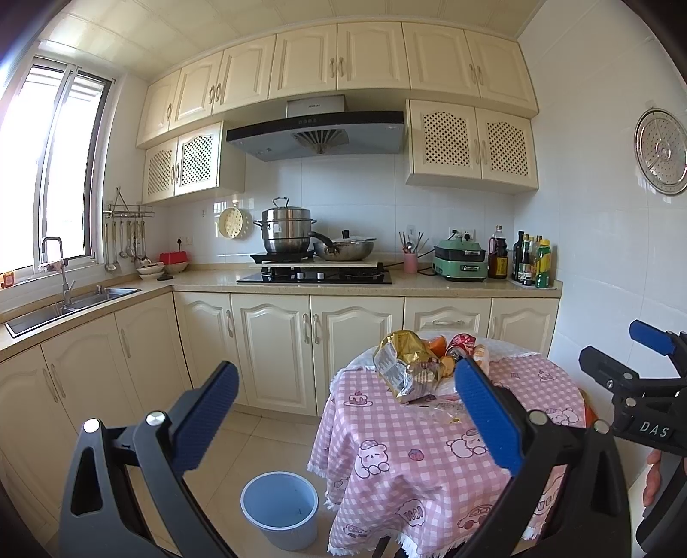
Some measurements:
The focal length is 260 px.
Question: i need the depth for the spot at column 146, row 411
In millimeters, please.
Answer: 955 millimeters

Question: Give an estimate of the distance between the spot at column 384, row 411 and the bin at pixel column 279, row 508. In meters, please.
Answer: 0.716 meters

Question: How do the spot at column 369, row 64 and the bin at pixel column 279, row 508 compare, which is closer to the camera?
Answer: The bin at pixel column 279, row 508

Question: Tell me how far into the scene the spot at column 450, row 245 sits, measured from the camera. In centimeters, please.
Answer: 120.8 centimeters

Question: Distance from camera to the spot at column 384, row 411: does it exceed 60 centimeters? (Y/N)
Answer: N

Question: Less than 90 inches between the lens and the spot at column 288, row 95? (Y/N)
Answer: Y

